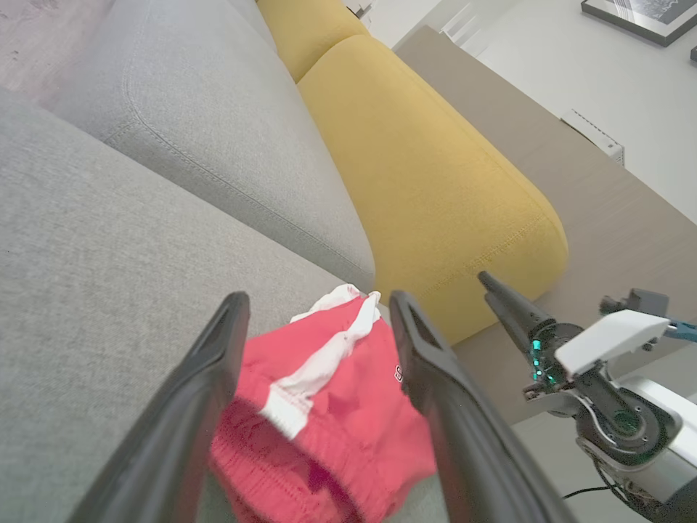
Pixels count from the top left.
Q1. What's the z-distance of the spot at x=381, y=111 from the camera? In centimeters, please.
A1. About 103.5 cm.

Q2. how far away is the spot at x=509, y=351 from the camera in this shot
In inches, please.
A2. About 34.6 in.

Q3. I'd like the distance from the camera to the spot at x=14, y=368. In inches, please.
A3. About 4.5 in.

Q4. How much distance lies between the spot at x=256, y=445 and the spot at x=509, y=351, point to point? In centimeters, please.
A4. About 86.8 cm.

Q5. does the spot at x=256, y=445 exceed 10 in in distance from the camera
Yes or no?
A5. No.

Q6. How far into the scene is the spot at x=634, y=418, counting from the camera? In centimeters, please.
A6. About 24.7 cm.

